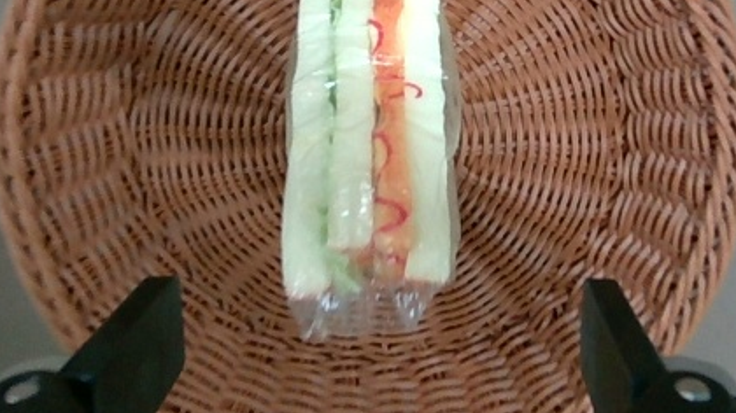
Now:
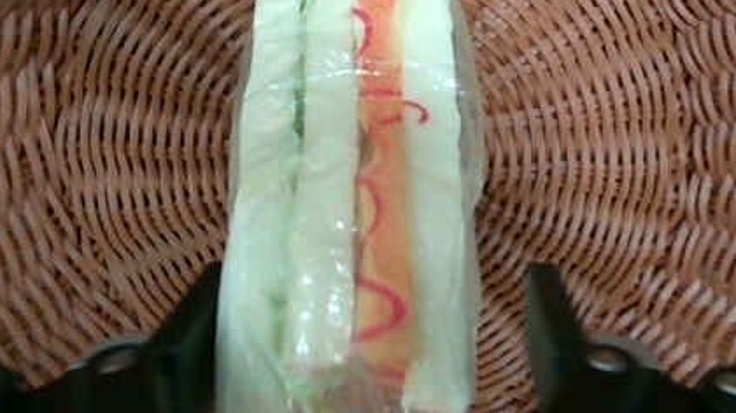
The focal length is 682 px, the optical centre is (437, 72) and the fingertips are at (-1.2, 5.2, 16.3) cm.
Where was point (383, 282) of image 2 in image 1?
[392, 198]
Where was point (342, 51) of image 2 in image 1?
[362, 49]
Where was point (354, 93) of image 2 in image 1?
[371, 77]
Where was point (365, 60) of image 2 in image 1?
[378, 55]
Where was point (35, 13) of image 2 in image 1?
[122, 24]
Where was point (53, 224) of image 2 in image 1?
[127, 190]
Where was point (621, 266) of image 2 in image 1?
[572, 225]
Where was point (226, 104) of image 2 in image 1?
[266, 94]
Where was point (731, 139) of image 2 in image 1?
[653, 123]
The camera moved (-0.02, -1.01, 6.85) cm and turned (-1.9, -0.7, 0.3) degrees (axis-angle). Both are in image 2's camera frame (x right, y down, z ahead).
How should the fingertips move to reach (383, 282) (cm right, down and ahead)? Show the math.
Match in image 1: (392, 198)
Lens distortion: small
Corrected for the turn = (392, 198) rotated by (1.9, 0.7, -0.3) degrees = (401, 175)
Parallax in y = 175 - 282 = -107 px
Pixels from centre = 175 - 72 = 103 px
Depth = (focal length * move down - pixels from centre * move ahead) / parallax = (682 * (-1.01) - 103 * 6.85) / (-107) = (-688.82 - 705.55) / (-107) = -1394.37 / (-107) = 13.0 cm
Right of the camera = (x - centre x) * depth / focal length = (383 - 437) * 13.0 / 682 = -1.0 cm
Down from the camera = (y - centre y) * depth / focal length = (282 - 72) * 13.0 / 682 = 4.0 cm
Offset = (right, down, depth) - fingertips = (-1.0, 4.0, 13.0) - (-1.2, 5.2, 16.3) = (0.2, -1.2, -3.3) cm
Is that point where the fingertips would close? maybe
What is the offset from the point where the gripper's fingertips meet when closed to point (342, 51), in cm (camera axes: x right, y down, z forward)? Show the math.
Match in image 1: (362, 49)
Lens distortion: small
Corrected for the turn = (362, 49) rotated by (1.9, 0.7, -0.3) degrees = (370, 27)
Parallax in x = 370 - 342 = 28 px
Pixels from centre = 370 - 437 = -67 px
Depth = (focal length * move right - pixels from centre * move ahead) / parallax = (682 * (-0.02) - (-67) * 6.85) / 28 = (-13.64 - (-458.95)) / 28 = 445.31 / 28 = 15.9 cm
Right of the camera = (x - centre x) * depth / focal length = (342 - 437) * 15.9 / 682 = -2.2 cm
Down from the camera = (y - centre y) * depth / focal length = (51 - 72) * 15.9 / 682 = -0.5 cm
Offset = (right, down, depth) - fingertips = (-2.2, -0.5, 15.9) - (-1.2, 5.2, 16.3) = (-1.0, -5.7, -0.4) cm
Is that point where the fingertips would close? no
